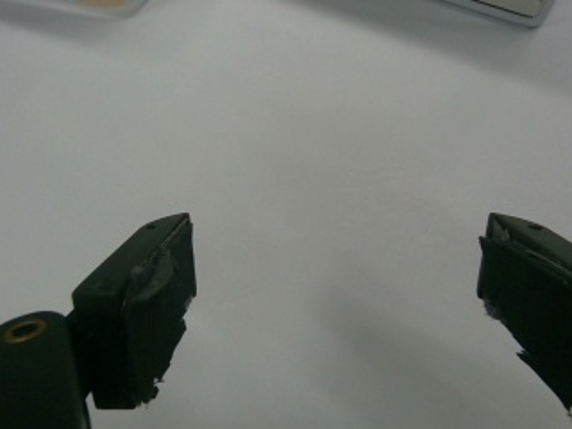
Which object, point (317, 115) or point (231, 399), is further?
point (317, 115)

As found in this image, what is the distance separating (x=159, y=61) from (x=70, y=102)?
0.054 m

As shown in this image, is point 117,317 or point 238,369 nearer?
point 117,317

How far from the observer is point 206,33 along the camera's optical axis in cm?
23.4

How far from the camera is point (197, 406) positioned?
0.137m

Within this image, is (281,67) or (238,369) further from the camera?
(281,67)

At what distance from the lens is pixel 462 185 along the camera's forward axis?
0.168 metres

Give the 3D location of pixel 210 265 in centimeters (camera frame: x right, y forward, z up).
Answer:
(-3.1, 16.3, -2.1)

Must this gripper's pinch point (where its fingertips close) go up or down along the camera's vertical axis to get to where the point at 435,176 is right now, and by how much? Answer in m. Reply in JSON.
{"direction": "up", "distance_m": 0.024}

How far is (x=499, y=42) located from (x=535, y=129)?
61 mm

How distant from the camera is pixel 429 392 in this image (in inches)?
5.19

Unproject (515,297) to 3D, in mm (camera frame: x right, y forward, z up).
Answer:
(49, 80, -18)

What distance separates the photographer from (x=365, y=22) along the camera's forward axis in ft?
0.734

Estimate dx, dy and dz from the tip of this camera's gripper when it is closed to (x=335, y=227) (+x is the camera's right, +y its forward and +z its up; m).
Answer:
(0.007, 0.053, 0.001)

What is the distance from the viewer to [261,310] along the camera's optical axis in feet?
0.498

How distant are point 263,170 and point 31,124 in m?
0.132

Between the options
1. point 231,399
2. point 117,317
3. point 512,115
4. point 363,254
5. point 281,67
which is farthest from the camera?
point 281,67

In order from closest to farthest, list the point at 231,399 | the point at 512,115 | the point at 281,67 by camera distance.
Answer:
the point at 231,399
the point at 512,115
the point at 281,67

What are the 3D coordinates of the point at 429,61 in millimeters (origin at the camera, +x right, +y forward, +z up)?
(77, 204, 82)

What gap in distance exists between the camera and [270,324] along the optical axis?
149 mm

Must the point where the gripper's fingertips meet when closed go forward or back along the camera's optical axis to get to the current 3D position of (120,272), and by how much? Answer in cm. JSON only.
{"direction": "back", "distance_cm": 4.1}

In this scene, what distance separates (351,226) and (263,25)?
5.55 inches

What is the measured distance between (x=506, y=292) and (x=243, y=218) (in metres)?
0.112

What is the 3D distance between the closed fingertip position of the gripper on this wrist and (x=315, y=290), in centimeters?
4.7

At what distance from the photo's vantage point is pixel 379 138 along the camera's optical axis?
0.604 feet

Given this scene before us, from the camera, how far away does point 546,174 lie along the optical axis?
0.167 meters

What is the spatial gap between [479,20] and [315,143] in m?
0.126
